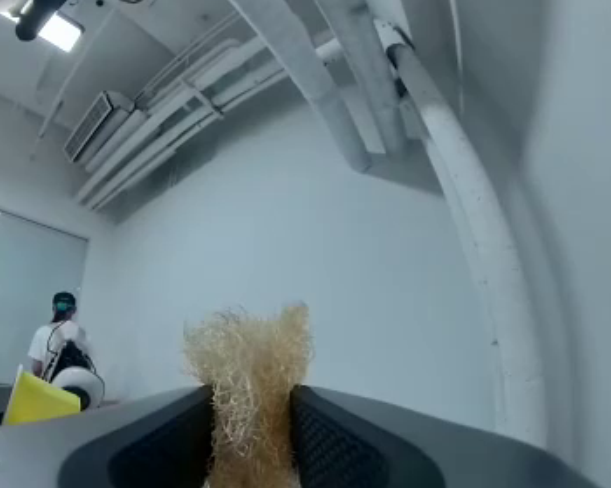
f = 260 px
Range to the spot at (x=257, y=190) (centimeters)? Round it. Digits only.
168
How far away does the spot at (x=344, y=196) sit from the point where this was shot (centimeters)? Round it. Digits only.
138
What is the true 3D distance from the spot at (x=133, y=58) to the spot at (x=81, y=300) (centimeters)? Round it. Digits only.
248
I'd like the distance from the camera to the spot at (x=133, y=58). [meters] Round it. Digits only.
1.76
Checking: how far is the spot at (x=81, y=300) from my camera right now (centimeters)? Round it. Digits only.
212
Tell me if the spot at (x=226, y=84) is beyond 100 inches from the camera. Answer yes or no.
No.
